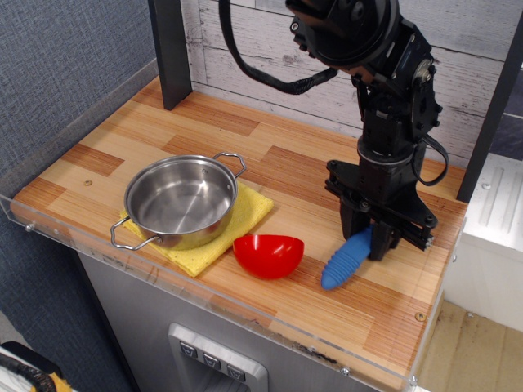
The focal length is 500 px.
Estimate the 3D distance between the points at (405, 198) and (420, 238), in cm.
3.2
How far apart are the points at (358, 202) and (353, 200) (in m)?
0.005
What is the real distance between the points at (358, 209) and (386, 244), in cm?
3.9
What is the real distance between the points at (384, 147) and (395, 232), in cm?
7.7
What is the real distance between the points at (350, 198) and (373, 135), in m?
0.074
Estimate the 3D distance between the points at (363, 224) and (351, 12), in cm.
24.5
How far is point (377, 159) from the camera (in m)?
0.348
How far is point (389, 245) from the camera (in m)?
0.396
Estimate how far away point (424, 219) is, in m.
0.366
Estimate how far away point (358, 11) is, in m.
0.229
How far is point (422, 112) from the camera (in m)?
0.329
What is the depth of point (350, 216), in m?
0.414
